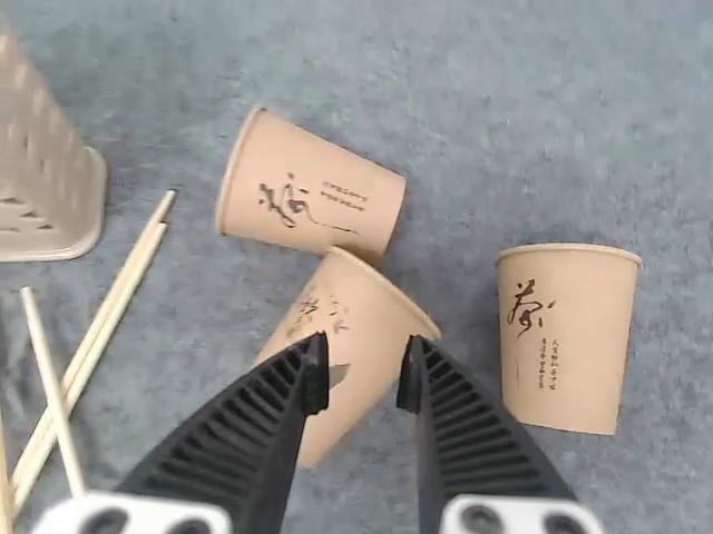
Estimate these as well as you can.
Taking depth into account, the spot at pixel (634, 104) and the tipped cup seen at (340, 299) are 28.4 centimeters apart.
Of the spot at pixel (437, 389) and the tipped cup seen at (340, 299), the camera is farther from the tipped cup seen at (340, 299).
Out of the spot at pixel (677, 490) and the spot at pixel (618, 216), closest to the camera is the spot at pixel (677, 490).
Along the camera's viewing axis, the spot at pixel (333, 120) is 33.3 centimeters out.
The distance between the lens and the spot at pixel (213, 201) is 30.5 centimeters.
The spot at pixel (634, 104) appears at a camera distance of 36.4 centimeters.
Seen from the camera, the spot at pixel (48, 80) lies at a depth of 32.4 centimeters.
